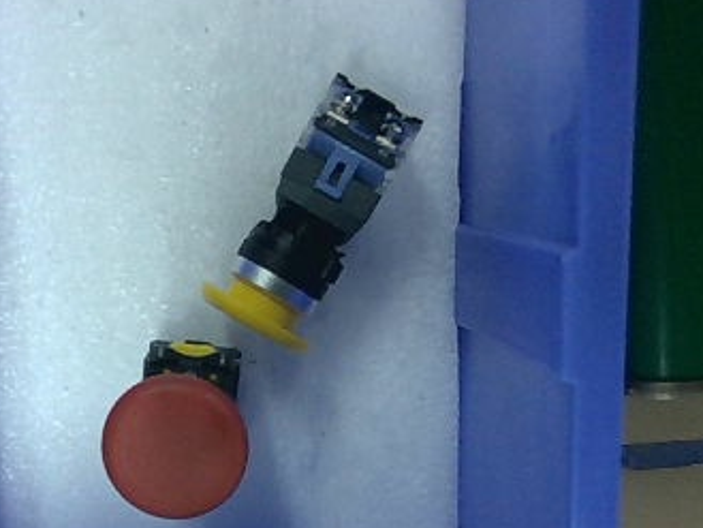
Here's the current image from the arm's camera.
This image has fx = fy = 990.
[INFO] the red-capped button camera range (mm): 247
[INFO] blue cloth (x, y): Can't see any blue cloth
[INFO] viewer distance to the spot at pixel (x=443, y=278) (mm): 332
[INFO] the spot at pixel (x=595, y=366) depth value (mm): 227
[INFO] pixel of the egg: Can't see any egg
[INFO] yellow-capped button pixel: (x=261, y=306)
